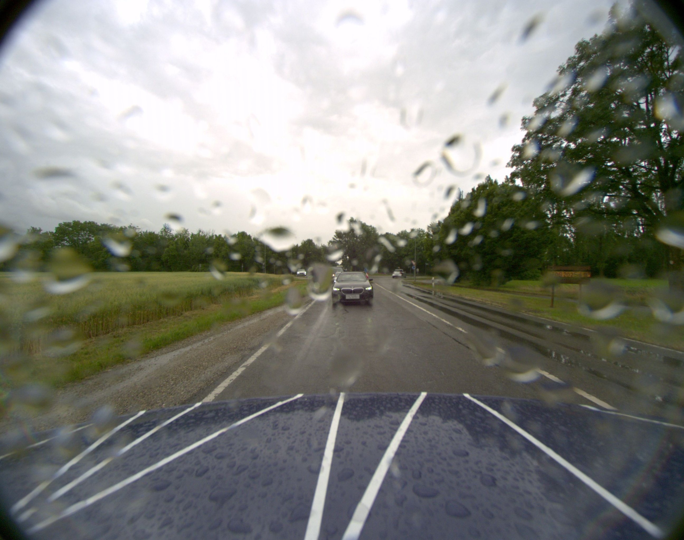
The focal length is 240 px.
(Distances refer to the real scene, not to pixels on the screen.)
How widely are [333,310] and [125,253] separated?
264ft

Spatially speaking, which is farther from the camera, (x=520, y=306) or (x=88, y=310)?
(x=520, y=306)

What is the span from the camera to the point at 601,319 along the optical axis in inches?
322

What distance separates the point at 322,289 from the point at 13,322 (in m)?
15.4

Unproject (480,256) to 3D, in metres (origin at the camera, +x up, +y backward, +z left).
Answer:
(1.49, -22.56, -12.87)

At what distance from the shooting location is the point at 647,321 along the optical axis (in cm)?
797

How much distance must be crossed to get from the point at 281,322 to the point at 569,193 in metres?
16.9

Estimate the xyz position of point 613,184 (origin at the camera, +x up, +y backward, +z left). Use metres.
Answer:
(4.25, -11.65, -13.11)

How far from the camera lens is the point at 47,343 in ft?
18.4

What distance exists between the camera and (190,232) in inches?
2859

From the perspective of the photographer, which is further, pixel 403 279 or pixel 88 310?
pixel 403 279

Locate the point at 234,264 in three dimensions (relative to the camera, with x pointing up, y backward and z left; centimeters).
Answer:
(212, -6487, 2923)

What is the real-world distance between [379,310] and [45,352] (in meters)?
9.33

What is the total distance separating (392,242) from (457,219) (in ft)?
164

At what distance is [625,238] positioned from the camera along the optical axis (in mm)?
59716

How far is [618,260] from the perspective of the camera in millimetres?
61903

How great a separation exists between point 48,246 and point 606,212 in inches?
4695

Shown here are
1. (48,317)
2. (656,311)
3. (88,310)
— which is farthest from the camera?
(656,311)

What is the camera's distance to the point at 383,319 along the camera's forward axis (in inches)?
310

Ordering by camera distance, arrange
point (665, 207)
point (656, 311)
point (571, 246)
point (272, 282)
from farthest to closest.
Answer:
point (571, 246), point (272, 282), point (665, 207), point (656, 311)

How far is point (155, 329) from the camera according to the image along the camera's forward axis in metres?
7.87

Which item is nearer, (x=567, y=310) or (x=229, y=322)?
(x=229, y=322)

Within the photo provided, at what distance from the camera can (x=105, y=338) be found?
6.78m
